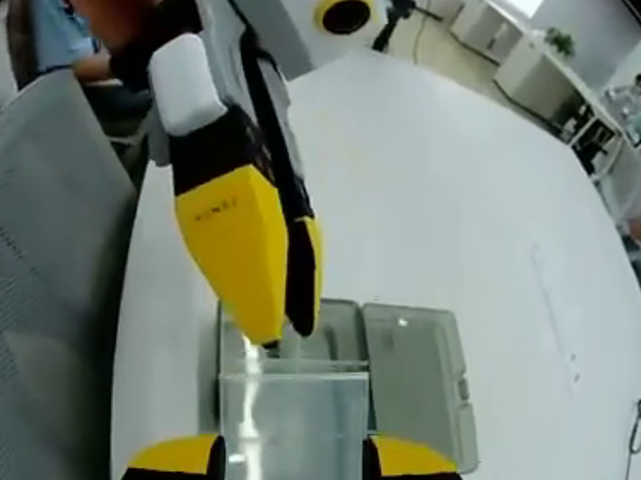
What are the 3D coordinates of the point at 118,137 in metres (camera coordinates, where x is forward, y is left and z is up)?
(0.827, 0.525, 0.286)

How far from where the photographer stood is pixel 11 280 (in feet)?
0.56

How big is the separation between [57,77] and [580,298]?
2.570 ft

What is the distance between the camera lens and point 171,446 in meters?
0.08

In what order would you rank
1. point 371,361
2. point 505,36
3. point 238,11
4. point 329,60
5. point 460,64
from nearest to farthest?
1. point 238,11
2. point 329,60
3. point 371,361
4. point 460,64
5. point 505,36

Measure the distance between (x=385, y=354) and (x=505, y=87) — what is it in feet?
13.20

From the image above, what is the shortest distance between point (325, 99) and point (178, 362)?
1.419 feet

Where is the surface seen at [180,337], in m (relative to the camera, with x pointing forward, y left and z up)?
(0.269, 0.113, -0.078)

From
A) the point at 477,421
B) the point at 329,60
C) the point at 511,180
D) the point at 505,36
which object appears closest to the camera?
the point at 329,60

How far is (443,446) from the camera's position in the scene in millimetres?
271

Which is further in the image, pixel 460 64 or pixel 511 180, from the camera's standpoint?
pixel 460 64

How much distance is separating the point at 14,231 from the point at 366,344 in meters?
0.28

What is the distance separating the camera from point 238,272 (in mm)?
103

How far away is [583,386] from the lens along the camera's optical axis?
1.381 feet

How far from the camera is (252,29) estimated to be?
139 mm

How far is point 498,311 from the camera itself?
0.42 m

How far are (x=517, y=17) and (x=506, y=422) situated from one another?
545.6cm

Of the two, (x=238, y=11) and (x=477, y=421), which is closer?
(x=238, y=11)

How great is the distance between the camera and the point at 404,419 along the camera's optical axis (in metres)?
0.27

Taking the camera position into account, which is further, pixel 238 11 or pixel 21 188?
pixel 21 188

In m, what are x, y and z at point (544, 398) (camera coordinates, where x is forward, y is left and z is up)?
(0.377, -0.301, -0.198)

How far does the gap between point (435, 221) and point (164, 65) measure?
16.55 inches

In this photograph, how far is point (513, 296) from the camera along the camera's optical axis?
0.45 meters
